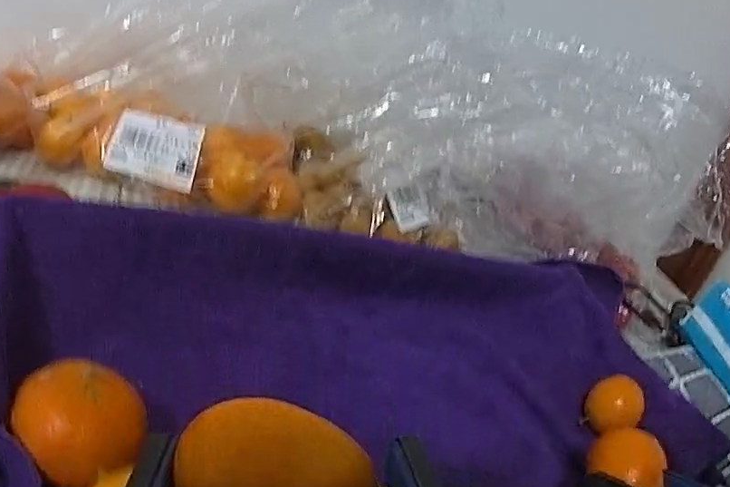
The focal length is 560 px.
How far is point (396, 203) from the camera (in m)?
0.33
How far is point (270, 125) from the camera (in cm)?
32.8
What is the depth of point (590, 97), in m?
0.28
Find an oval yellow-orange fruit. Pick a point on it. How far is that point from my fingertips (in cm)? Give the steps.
Where the fingertips would meet: pixel (284, 453), depth ≈ 13.1 cm
Oval yellow-orange fruit: pixel (264, 473), depth ≈ 9.8 cm
Ahead = object depth - fingertip depth = 9.8 - 13.1 = -3.3 cm
Right of the fingertips ≈ -0.3 cm
Down from the fingertips ≈ -0.5 cm
Total distance = √(ahead² + right² + down²) = √((-3.3)² + (-0.3)² + (-0.5)²) = 3.4 cm
